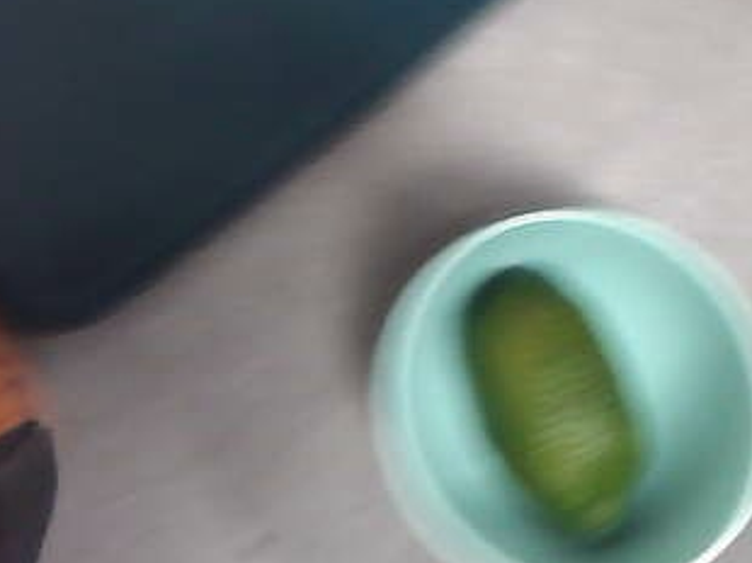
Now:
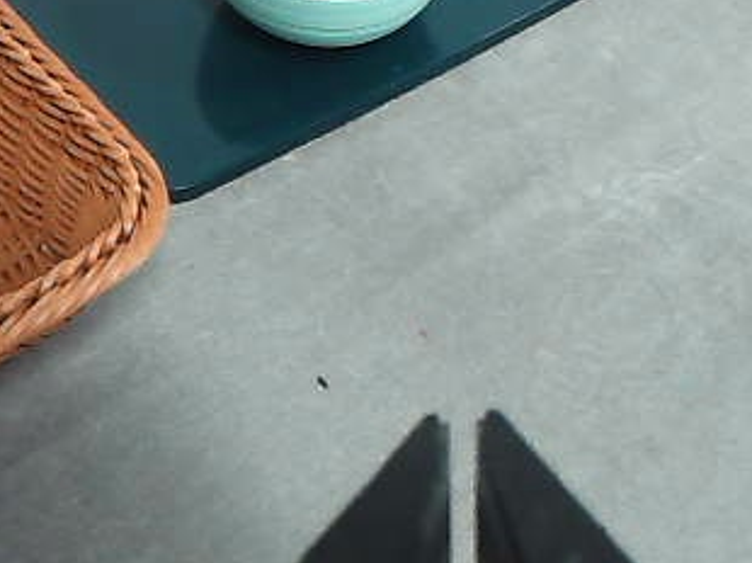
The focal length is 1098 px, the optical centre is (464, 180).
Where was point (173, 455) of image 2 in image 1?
out of view
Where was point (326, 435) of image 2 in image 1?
out of view
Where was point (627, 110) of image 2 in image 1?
[592, 144]
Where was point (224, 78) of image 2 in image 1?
[108, 155]
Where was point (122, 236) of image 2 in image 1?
out of view
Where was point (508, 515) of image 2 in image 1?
on the gripper
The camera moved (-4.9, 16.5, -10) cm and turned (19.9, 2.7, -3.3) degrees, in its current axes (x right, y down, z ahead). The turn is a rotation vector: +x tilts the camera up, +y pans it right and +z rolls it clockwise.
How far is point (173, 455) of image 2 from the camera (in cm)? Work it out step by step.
Match in image 1: out of view, so can't triangulate
Estimated depth ~ 37.9 cm
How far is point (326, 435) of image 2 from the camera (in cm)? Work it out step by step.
Match in image 1: out of view, so can't triangulate
Estimated depth ~ 39.1 cm
